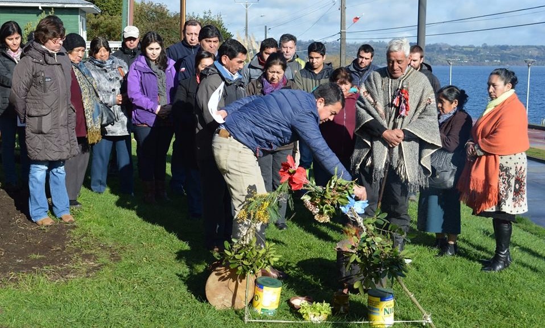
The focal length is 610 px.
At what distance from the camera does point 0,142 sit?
8492mm

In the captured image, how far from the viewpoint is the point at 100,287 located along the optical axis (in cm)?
535

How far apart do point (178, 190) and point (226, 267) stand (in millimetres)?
3847

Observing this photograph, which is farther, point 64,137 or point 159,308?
point 64,137

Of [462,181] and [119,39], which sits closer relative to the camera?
[462,181]

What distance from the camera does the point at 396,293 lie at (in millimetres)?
5492

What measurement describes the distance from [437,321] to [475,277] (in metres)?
1.22

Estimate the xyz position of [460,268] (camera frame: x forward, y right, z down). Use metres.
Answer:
(6.27, 1.92, 1.07)

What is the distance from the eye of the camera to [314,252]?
659 centimetres

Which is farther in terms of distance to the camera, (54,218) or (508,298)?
(54,218)

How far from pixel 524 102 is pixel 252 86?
65.9 metres

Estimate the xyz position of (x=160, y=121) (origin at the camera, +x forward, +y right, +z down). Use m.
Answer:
(7.98, -1.46, -0.55)

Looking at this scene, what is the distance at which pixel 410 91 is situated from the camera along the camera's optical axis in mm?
6105

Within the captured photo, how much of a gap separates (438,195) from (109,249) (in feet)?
11.9

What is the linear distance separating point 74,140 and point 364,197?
11.5ft

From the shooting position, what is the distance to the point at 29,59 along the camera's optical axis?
6.33 metres

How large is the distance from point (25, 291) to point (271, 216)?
2176 millimetres

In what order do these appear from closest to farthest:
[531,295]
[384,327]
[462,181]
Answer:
[384,327] < [531,295] < [462,181]

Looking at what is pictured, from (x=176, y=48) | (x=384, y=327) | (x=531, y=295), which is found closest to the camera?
(x=384, y=327)

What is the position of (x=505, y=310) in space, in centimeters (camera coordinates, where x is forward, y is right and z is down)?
(527, 199, 126)

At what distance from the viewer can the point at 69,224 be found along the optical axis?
270 inches

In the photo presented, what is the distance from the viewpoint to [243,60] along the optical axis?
254 inches

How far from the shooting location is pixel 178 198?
8586 millimetres
